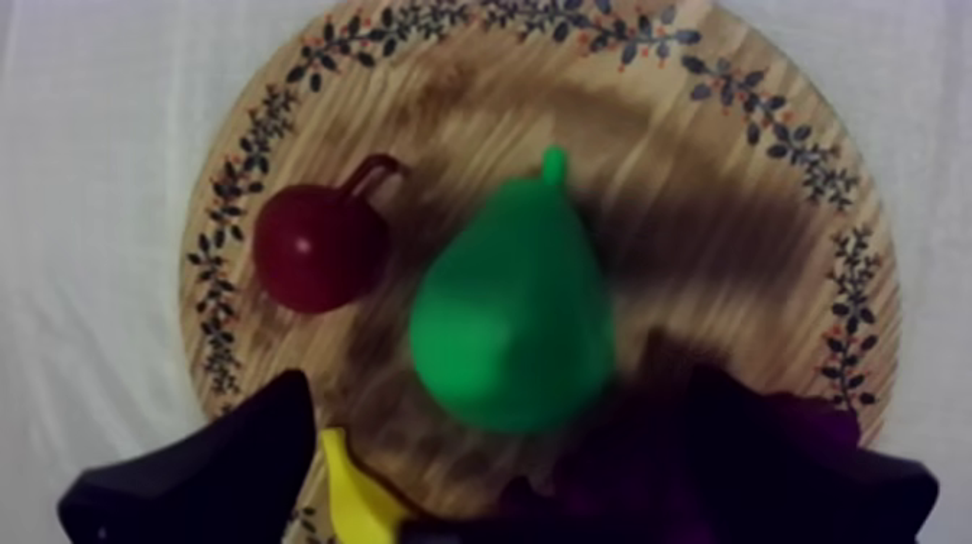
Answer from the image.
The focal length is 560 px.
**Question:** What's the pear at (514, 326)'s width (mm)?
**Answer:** 66 mm

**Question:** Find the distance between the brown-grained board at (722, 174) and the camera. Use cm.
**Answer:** 19.1 cm

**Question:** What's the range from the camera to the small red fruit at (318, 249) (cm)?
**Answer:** 19.0 cm

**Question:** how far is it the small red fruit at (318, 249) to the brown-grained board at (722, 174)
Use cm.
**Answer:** 14.8 cm

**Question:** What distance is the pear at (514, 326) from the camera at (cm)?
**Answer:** 16.3 cm

